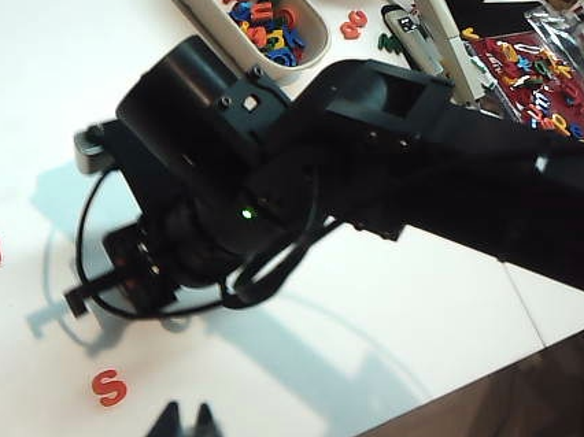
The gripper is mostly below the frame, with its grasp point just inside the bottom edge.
Input: What's the fingertip-to-target distance if the target is the red letter @ [103, 381]? Answer in inches.
Output: 15 inches.
